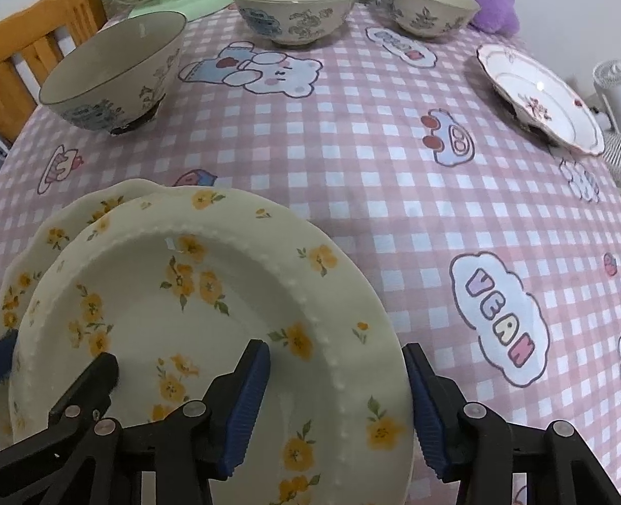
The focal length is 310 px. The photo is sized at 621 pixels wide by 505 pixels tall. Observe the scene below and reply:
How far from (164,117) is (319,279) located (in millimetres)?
204

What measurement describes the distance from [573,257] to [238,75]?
32.2 centimetres

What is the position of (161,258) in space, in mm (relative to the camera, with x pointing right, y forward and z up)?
(-70, 135, -2)

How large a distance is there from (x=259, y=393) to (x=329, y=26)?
284 mm

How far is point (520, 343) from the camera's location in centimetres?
15.7

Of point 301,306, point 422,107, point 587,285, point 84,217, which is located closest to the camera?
point 301,306

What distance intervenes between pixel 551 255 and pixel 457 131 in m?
0.126

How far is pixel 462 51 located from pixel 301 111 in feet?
0.820

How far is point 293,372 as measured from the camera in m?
0.111

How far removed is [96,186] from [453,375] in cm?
27.1

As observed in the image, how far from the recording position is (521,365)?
0.497 feet

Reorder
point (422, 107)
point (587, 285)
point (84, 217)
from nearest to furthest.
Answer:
point (84, 217), point (587, 285), point (422, 107)

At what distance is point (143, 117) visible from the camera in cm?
20.5

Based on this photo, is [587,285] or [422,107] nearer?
[587,285]

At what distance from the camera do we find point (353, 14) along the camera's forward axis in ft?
1.030

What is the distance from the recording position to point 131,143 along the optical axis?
0.686ft

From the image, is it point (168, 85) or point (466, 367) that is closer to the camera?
point (466, 367)

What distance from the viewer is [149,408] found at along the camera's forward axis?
0.117 meters

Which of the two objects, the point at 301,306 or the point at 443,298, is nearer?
the point at 301,306

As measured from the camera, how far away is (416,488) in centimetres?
12.3

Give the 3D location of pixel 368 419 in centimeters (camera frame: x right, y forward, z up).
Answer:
(1.8, 8.9, -5.3)

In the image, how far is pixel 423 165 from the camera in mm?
208

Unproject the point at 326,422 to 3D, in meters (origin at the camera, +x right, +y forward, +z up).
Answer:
(0.005, 0.094, -0.057)
